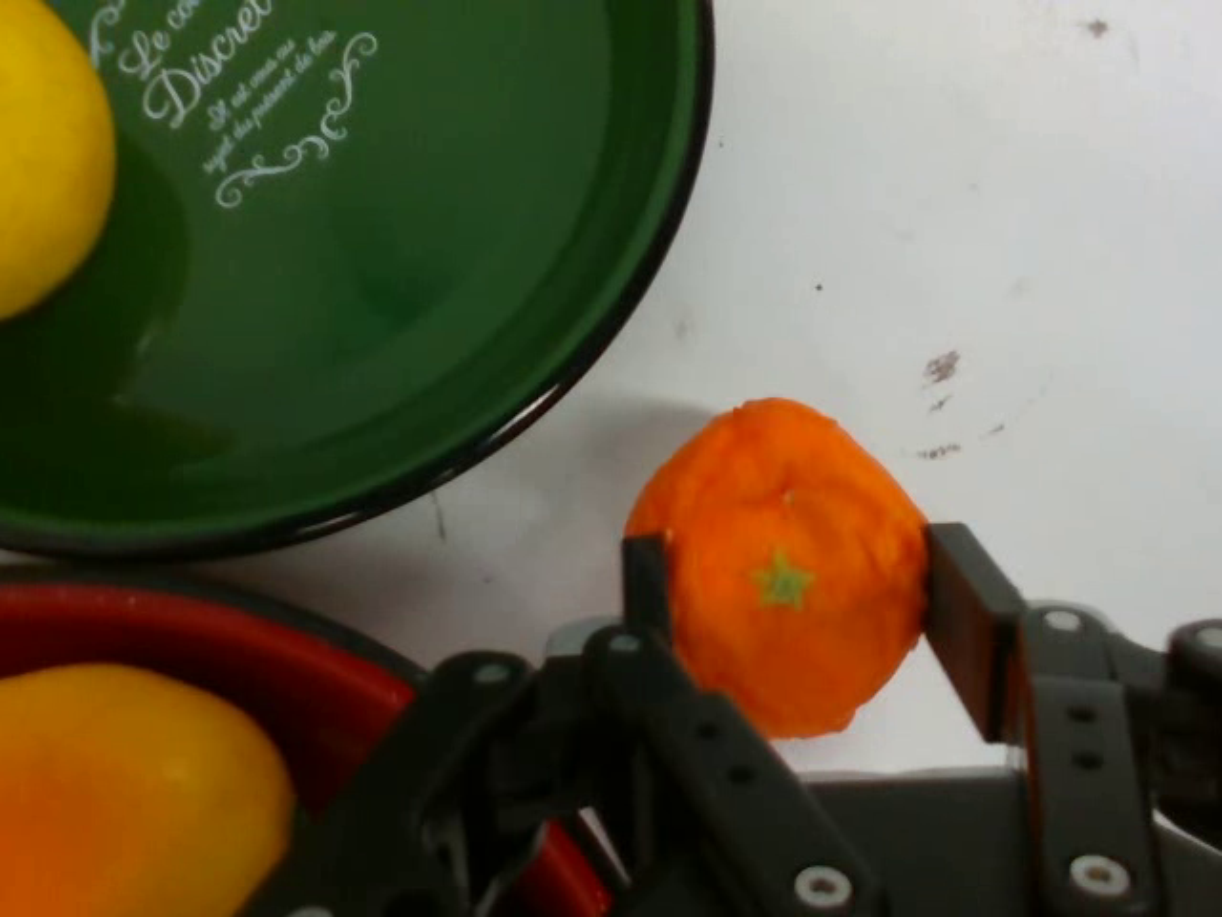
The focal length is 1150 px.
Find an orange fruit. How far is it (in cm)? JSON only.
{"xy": [795, 539], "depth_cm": 19.2}
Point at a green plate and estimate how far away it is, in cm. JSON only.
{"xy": [396, 211], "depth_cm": 25.9}
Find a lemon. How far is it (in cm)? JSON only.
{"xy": [58, 128], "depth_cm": 21.8}
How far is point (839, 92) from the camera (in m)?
0.288
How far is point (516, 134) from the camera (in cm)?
26.5
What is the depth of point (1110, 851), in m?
0.098
